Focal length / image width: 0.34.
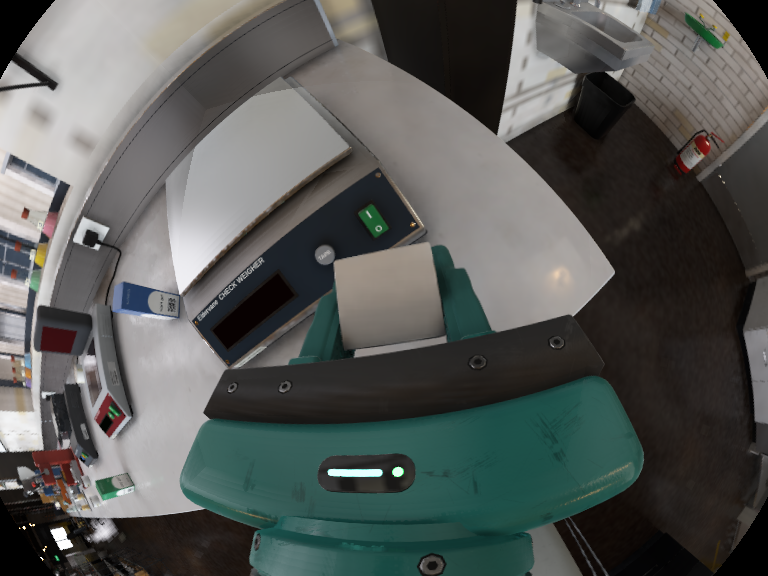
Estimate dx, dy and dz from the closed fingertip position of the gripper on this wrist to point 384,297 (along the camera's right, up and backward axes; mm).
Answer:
(-6, -14, 49)

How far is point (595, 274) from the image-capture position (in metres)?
0.222

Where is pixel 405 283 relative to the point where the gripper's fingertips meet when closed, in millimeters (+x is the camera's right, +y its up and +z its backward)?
(2, -9, 50)

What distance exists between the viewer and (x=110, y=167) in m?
0.284

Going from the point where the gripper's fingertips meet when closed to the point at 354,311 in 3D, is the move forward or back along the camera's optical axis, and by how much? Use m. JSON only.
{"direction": "back", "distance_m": 0.048}

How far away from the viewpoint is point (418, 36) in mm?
355

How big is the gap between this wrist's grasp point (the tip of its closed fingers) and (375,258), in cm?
4.7

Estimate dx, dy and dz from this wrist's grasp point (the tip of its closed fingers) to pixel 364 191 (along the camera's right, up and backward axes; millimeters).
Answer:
(-25, 80, -84)

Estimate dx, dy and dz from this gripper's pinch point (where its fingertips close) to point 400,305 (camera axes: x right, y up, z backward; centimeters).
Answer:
(0.0, -1.7, 5.1)

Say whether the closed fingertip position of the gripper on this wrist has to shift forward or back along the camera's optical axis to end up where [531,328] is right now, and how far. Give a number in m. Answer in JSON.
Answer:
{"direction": "back", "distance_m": 0.092}

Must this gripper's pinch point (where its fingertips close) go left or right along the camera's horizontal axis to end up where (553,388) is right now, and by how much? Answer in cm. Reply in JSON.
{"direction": "right", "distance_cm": 3.0}

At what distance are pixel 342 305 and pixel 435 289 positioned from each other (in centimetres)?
3.8

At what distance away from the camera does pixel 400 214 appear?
0.245 meters

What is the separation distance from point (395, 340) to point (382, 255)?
3.4 cm

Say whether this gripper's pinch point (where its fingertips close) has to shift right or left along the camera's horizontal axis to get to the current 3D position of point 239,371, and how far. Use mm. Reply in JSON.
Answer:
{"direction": "left", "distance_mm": 54}

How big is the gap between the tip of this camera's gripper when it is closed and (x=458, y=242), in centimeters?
13.5

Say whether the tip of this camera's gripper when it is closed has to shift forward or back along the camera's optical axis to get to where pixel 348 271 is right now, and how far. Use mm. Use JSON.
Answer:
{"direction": "back", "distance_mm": 44}

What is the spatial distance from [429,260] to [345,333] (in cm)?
4.4

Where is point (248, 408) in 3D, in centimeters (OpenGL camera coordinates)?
(-3.7, -3.3, -6.1)

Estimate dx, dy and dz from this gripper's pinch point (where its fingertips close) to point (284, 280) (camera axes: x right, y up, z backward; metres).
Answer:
(-0.105, -0.003, -0.096)
